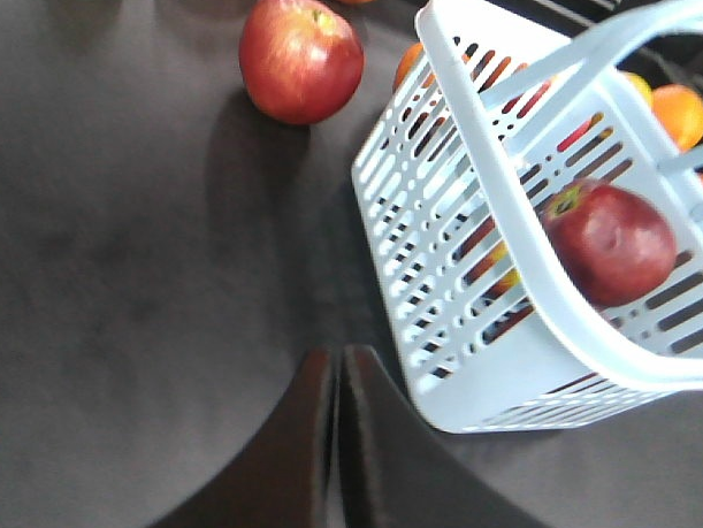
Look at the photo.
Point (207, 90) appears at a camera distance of 43cm.
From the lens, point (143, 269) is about 32cm away.
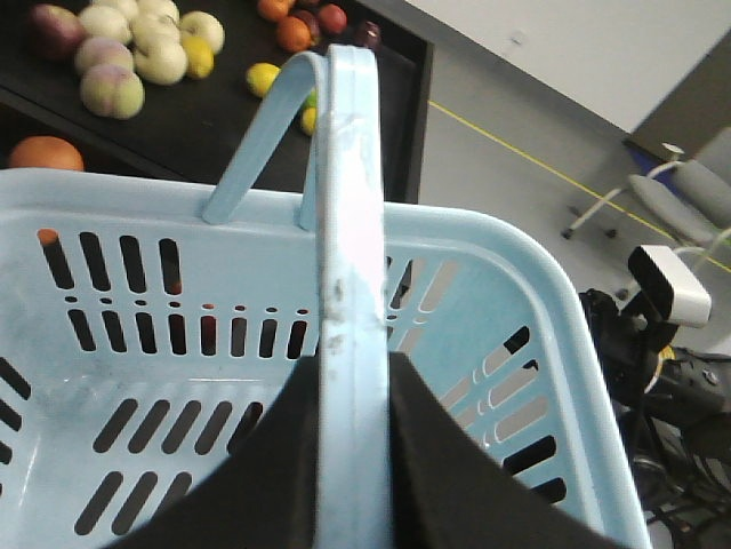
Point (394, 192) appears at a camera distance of 100cm.
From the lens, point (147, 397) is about 34cm away.
